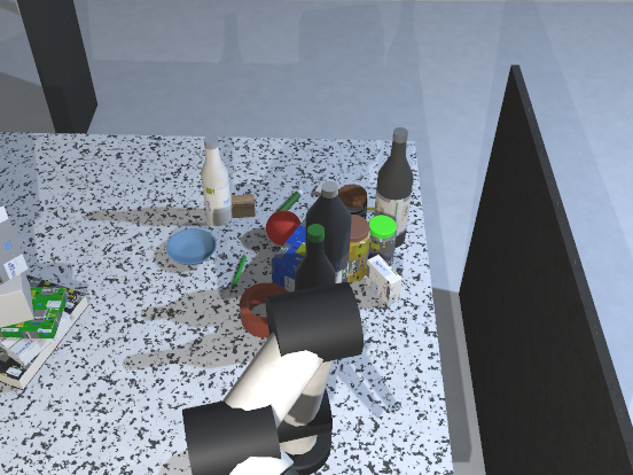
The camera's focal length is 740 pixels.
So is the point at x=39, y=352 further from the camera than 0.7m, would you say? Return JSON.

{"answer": true}

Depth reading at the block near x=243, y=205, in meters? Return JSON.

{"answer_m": 1.7}

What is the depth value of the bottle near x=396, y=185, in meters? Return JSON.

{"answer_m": 1.6}

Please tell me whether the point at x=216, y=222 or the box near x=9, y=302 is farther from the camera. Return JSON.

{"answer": "point at x=216, y=222"}

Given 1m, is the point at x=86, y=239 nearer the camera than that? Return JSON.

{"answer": false}

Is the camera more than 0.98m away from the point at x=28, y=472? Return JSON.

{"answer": true}

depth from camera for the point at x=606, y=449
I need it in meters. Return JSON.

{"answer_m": 1.2}

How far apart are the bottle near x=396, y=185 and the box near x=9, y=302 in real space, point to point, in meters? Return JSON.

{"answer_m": 0.8}

